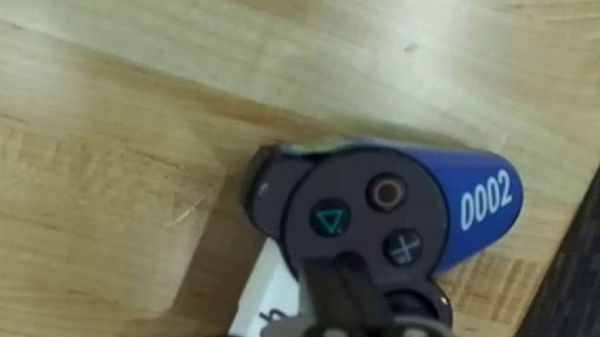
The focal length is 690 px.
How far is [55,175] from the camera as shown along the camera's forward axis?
0.210 m

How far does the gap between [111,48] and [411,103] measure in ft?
0.328

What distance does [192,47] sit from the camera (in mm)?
213

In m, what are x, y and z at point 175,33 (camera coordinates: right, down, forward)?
(-0.038, -0.041, 0.211)

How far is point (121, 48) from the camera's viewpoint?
0.207 metres

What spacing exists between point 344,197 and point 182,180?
0.194 feet

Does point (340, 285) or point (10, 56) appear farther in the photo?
point (10, 56)

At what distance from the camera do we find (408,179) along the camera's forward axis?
19.6 centimetres

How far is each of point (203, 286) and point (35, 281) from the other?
5.7 cm

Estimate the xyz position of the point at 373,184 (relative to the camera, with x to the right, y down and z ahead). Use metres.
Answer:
(0.020, 0.005, 0.193)

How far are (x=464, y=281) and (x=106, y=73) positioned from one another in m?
0.151

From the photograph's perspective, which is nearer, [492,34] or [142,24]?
[142,24]

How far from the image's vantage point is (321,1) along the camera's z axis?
0.221 m

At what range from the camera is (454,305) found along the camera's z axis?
26.5 centimetres

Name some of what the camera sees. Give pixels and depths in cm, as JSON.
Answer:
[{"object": "gamepad", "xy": [437, 194], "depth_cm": 19.9}]

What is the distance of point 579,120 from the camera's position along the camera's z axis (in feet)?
0.848

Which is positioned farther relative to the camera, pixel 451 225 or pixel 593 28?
pixel 593 28

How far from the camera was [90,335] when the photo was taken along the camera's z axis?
227mm
